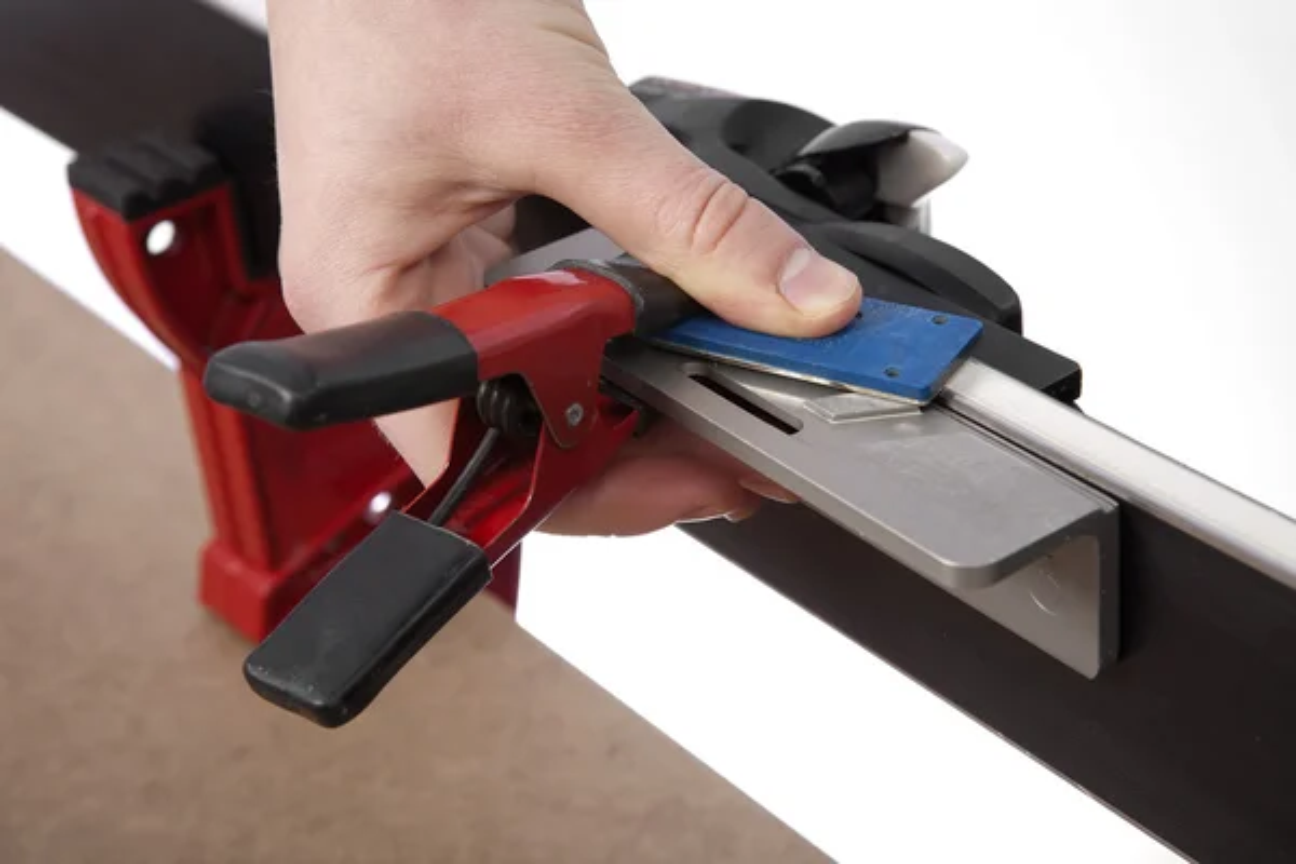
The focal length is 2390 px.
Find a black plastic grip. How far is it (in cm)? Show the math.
Pixel: (346, 372)
Endpoints: (204, 387), (476, 357)
Span in the image = √((476 - 204)² + (387 - 357)²) = 274 px
Physical span ≈ 4.7 cm
Depth = focal length · physical span / span in the image = 2390 · 4.7 / 274 = 41.0 cm
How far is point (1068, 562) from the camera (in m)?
0.458
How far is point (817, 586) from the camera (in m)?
0.566
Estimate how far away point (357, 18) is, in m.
0.527
